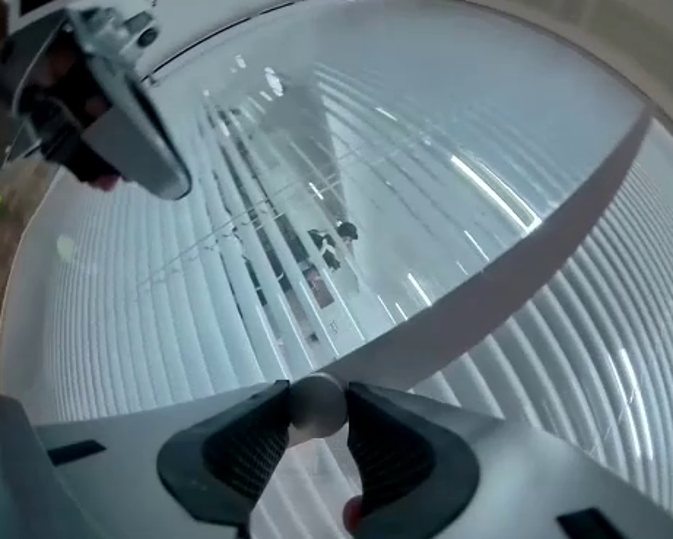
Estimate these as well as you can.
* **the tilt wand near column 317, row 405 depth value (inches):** 4.1
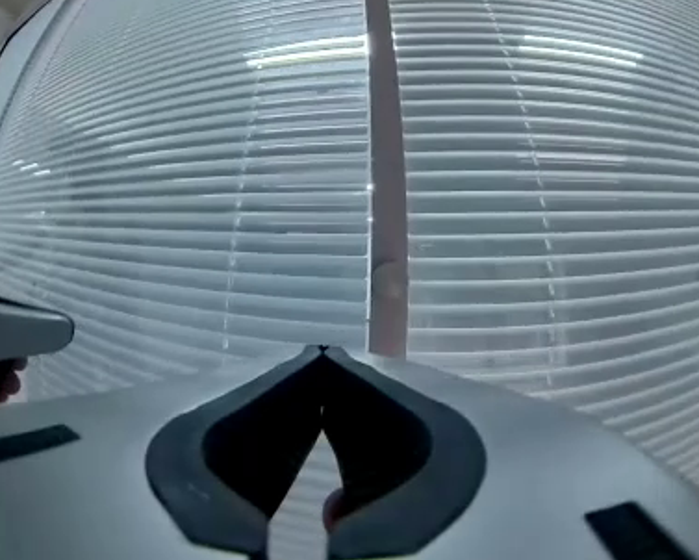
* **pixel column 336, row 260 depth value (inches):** 9.9
